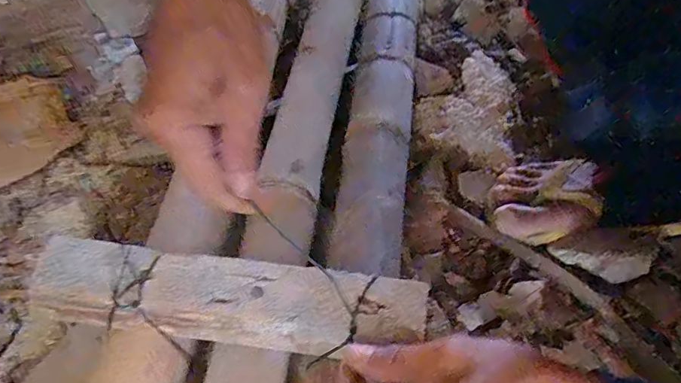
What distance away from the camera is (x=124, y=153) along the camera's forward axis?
0.551 m

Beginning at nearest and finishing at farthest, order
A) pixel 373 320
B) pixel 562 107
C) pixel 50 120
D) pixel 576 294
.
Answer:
pixel 373 320 → pixel 576 294 → pixel 50 120 → pixel 562 107

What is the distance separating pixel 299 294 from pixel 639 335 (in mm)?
377

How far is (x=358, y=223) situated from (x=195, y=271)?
146 mm

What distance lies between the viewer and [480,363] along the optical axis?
235 millimetres

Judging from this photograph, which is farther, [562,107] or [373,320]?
[562,107]

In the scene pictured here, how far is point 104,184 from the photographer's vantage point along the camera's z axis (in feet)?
1.730

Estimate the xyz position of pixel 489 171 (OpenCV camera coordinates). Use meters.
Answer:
(0.174, -0.021, 0.558)

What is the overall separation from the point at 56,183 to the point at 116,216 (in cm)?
9.2

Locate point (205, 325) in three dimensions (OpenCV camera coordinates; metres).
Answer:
(-0.090, 0.090, 0.300)

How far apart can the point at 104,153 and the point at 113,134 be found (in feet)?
0.102

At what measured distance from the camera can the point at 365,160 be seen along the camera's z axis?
17.26 inches

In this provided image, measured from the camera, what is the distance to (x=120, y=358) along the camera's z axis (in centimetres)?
31.6

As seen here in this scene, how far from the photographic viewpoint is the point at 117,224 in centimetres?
49.7

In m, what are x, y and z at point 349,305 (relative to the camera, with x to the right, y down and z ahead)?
(0.006, 0.076, 0.301)

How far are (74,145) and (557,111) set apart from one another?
1.997 feet

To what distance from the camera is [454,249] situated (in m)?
0.506

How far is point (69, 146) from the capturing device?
55.3cm

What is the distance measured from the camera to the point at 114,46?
63.3 centimetres

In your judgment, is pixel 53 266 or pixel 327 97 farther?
pixel 327 97

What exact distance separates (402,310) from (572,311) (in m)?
0.267

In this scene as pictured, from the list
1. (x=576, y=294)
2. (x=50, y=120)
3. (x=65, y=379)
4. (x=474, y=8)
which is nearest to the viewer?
(x=65, y=379)

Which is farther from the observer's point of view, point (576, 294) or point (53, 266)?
point (576, 294)
